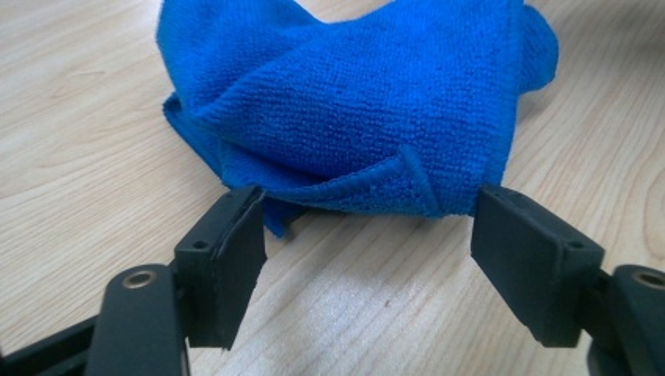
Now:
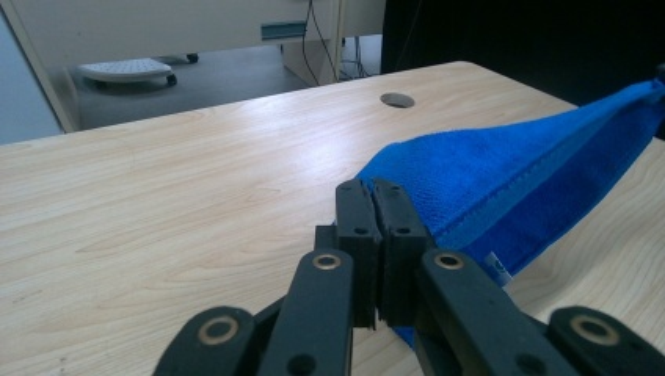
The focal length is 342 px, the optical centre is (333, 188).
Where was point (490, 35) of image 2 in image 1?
out of view
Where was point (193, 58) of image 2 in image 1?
out of view
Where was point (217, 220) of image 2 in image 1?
[4, 133]
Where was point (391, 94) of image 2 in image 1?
out of view
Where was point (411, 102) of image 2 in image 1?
out of view
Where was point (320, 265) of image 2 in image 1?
on the gripper
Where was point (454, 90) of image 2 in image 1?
out of view
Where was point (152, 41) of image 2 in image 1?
out of view
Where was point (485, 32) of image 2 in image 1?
out of view
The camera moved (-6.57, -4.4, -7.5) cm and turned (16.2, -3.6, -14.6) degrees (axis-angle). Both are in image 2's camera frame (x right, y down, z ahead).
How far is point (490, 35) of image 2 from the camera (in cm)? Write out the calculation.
In image 1: out of view, so can't triangulate
Estimated depth: about 121.1 cm
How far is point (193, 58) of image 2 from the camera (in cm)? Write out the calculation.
In image 1: out of view, so can't triangulate
Estimated depth: about 201.2 cm
